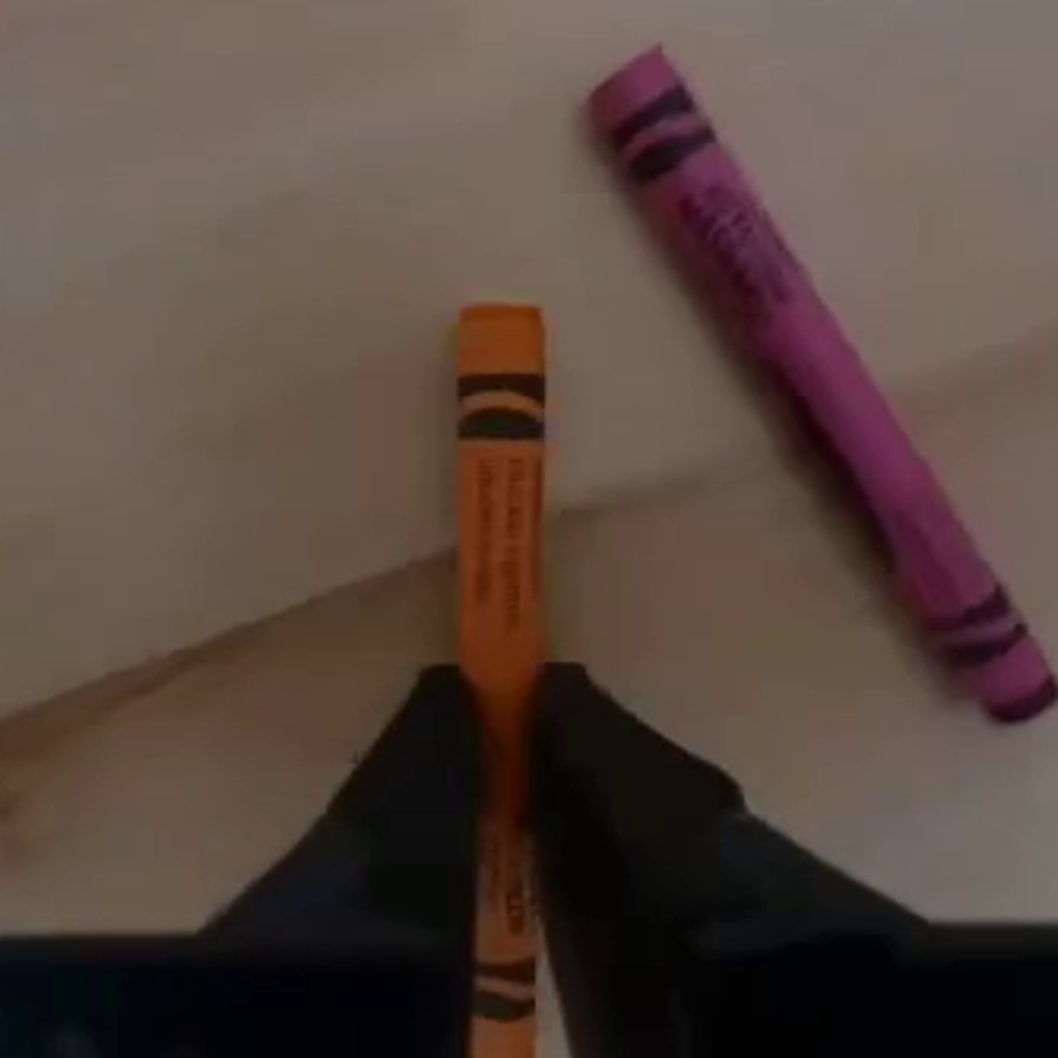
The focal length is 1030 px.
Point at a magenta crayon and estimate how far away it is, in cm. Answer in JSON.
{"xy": [825, 381], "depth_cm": 9.6}
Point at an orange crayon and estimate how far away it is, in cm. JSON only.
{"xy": [498, 495], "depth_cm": 9.5}
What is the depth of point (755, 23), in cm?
9.4
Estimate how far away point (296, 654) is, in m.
0.10
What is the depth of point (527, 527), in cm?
9.6
